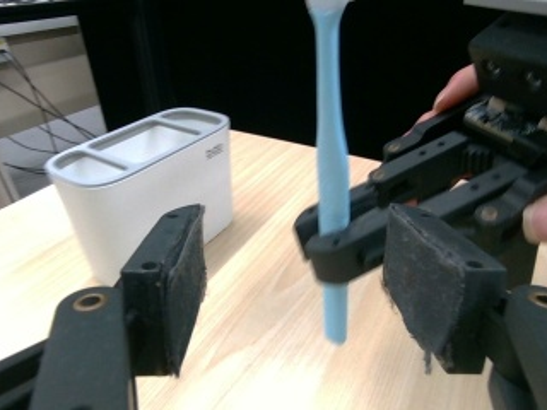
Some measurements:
the toothbrush at pixel (x=332, y=171) distance from lens (inches):
5.3
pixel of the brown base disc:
not in the image
white holder pixel:
(x=147, y=183)
